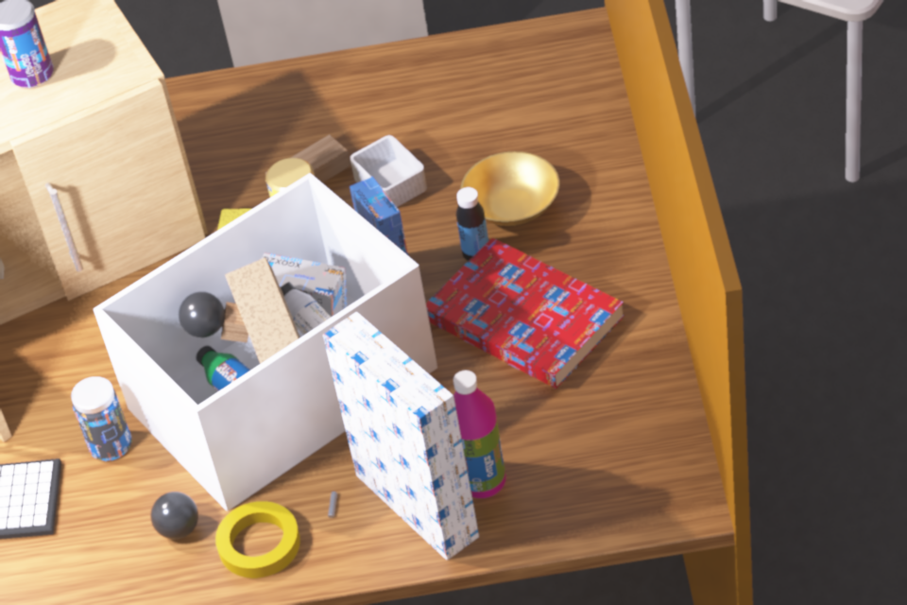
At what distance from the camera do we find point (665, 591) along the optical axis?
4057 mm

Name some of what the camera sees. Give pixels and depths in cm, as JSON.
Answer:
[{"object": "box", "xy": [402, 434], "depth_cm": 295.9}]

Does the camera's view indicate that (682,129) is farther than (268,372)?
No

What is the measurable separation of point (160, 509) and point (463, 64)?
3.368ft

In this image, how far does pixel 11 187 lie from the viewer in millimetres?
3672

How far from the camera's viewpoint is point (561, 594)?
4.08 meters

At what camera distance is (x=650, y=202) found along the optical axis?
138.34 inches

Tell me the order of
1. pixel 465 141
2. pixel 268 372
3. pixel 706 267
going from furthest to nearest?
pixel 465 141
pixel 268 372
pixel 706 267

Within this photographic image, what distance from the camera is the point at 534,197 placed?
354.6cm

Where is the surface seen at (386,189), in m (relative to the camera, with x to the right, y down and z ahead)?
(-0.104, -0.176, 3.537)

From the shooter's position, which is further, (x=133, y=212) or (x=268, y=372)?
(x=133, y=212)

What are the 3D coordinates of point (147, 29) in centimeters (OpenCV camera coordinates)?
(-71.0, -63.3, 528.5)

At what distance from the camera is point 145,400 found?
10.614 ft

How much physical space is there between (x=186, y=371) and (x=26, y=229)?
42.5 cm

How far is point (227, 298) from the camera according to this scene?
3349 millimetres

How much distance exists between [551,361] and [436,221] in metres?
0.38

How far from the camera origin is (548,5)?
16.985 feet

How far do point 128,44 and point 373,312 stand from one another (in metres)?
0.59
